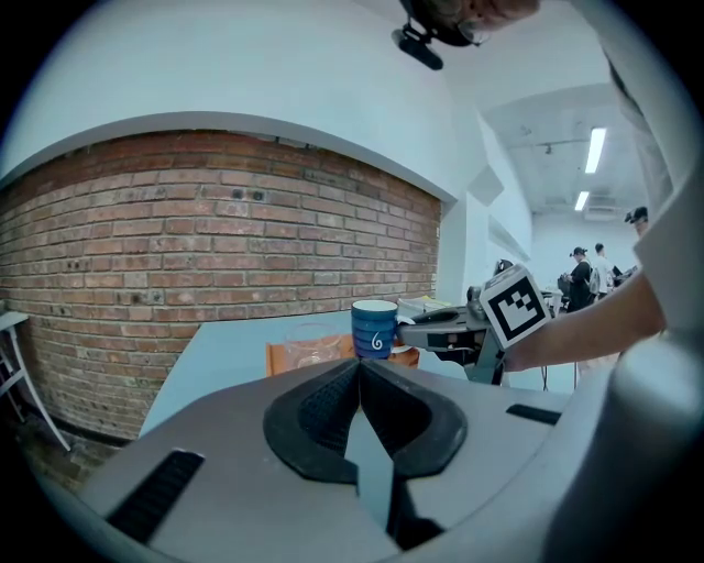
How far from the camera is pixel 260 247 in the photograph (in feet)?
1.712

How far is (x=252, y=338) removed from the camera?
41.3 cm

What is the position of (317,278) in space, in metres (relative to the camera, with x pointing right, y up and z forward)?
(-0.150, 0.006, 0.644)

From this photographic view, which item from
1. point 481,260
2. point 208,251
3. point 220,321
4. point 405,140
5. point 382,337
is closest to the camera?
point 382,337

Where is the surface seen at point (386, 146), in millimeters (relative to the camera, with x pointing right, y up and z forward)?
(128, 550, 569)

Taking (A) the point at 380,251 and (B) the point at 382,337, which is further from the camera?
(A) the point at 380,251

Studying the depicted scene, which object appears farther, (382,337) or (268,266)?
(268,266)

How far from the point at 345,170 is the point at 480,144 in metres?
0.878

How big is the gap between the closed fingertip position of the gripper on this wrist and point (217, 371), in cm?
35.0

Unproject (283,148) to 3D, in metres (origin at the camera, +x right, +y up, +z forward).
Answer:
(-0.270, 0.492, 0.498)

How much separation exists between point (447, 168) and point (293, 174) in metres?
0.845

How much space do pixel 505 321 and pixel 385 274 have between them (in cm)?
68.9

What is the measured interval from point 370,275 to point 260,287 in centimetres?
46.9

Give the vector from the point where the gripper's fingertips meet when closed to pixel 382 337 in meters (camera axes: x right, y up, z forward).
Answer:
(0.031, -0.030, 0.125)

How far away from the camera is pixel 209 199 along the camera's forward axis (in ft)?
1.342

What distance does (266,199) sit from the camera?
0.508 metres

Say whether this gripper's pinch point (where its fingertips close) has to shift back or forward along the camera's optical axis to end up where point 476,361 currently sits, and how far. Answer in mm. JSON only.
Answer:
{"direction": "forward", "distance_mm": 60}

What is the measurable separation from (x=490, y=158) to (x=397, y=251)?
0.838m

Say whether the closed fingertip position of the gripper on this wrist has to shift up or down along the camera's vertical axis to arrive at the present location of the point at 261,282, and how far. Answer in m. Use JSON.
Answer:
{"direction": "up", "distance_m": 0.047}

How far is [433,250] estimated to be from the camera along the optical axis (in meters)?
1.010

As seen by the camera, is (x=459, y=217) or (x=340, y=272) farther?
(x=459, y=217)

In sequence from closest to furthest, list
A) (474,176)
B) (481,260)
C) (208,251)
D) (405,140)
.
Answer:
(208,251), (405,140), (474,176), (481,260)

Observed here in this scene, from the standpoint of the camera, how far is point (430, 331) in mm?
201

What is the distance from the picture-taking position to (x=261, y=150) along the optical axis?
1.509 ft

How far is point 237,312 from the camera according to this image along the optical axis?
0.504 meters

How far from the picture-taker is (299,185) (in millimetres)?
556

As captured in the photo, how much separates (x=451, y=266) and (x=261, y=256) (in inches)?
40.64
